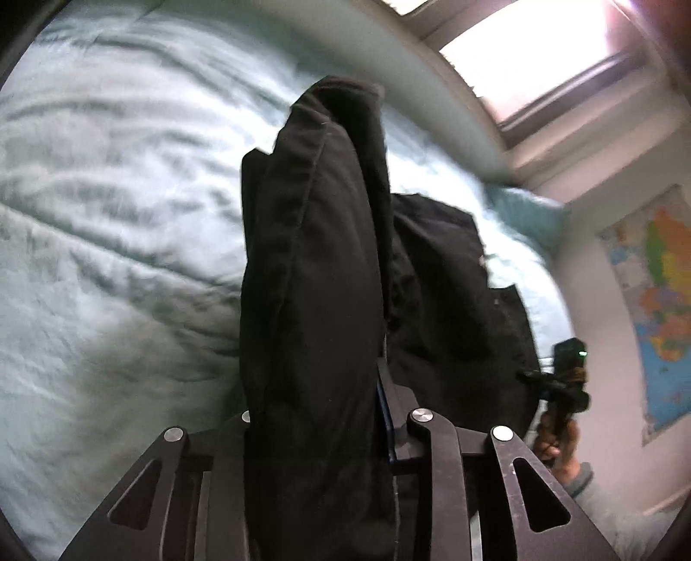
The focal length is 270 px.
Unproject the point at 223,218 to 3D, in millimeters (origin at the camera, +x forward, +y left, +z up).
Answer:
(278, 134, 87)

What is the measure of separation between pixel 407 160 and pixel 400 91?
22.3cm

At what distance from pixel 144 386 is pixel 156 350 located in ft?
0.11

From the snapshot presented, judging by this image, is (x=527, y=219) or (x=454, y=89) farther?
(x=527, y=219)

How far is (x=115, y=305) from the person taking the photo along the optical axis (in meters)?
0.17

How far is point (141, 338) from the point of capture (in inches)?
6.92

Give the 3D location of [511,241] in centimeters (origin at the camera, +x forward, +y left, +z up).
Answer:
(84.1, -63.2, 19.5)

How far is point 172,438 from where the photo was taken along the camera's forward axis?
6.2 cm

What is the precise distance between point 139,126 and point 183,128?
0.07 metres

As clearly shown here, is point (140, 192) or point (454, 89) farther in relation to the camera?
point (454, 89)

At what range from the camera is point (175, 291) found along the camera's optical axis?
8.44 inches

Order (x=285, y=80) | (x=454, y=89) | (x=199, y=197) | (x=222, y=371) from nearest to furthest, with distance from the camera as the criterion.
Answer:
1. (x=222, y=371)
2. (x=199, y=197)
3. (x=285, y=80)
4. (x=454, y=89)

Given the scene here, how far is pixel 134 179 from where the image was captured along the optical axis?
0.20m

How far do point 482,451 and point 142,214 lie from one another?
311 millimetres

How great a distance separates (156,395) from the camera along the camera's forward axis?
166 mm

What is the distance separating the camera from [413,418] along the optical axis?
0.258 feet

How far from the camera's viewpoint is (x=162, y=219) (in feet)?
0.73

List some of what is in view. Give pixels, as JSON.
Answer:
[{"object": "coloured map", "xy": [660, 302]}, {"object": "pale green duvet", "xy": [108, 215]}, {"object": "large black garment", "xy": [311, 268]}, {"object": "bright window", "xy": [539, 64]}]
